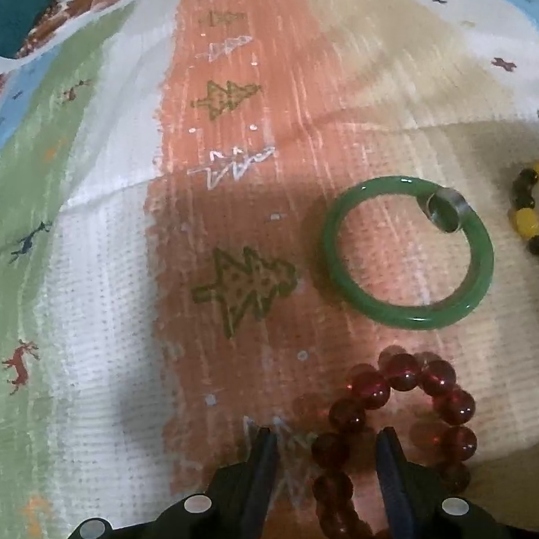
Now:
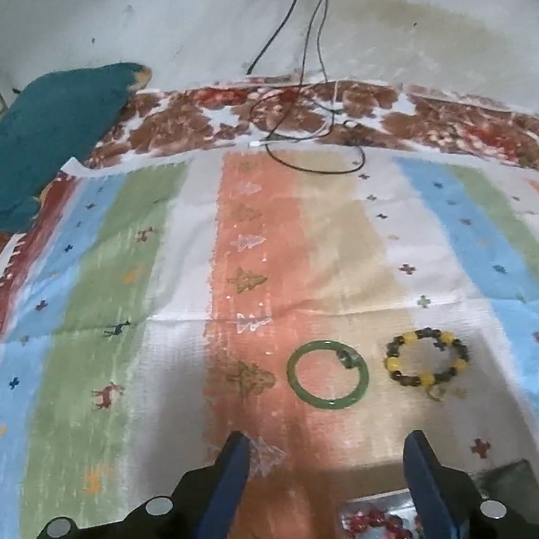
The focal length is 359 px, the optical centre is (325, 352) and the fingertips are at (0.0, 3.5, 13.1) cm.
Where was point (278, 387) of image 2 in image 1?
[304, 291]
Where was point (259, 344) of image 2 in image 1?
[254, 202]
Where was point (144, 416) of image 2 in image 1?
[70, 393]
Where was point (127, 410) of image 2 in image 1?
[48, 386]
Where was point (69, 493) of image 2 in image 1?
[14, 538]
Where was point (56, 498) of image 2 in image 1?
out of view
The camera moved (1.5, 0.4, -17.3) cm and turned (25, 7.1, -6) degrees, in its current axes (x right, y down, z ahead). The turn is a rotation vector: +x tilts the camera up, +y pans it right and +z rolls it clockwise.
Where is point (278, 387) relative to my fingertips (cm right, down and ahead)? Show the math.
In image 1: (304, 291)
Lens distortion: small
With the camera's turn undone = (304, 291) rotated by (-25, -7.1, 6) degrees = (255, 446)
Parallax in y = 446 - 387 = 59 px
Pixels from centre = 446 - 352 = 94 px
Depth = (focal length · move down - pixels from centre · move ahead) / parallax = (359 · 0.4 - 94 · (-17.3)) / 59 = (143.6 - (-1626.2)) / 59 = 1769.8 / 59 = 30.0 cm
Right of the camera = (x - centre x) · depth / focal length = (278 - 325) · 30.0 / 359 = -3.9 cm
Down from the camera = (y - centre y) · depth / focal length = (387 - 352) · 30.0 / 359 = 2.9 cm
From the fingertips = (right, down, depth) - fingertips = (-3.9, 2.9, 30.0) - (0.0, 3.5, 13.1) = (-3.9, -0.6, 16.9) cm
Would closing now pinch that exact spot? no
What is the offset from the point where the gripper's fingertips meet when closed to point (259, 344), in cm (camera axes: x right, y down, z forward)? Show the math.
In image 1: (254, 202)
Lens distortion: significant, but it mostly cancels in the depth
With the camera's turn undone = (254, 202) rotated by (-25, -7.1, 6) degrees = (221, 356)
Parallax in x = 221 - 259 = -38 px
Pixels from centre = 221 - 325 = -104 px
Depth = (focal length · move right - pixels from centre · move ahead) / parallax = (359 · 1.5 - (-104) · (-17.3)) / (-38) = (538.5 - 1799.2) / (-38) = -1260.7 / (-38) = 33.2 cm
Right of the camera ≈ -6.3 cm
Down from the camera ≈ -0.8 cm
From the fingertips = (right, down, depth) - fingertips = (-6.3, -0.8, 33.2) - (0.0, 3.5, 13.1) = (-6.3, -4.3, 20.1) cm
Would closing now pinch that exact spot? no
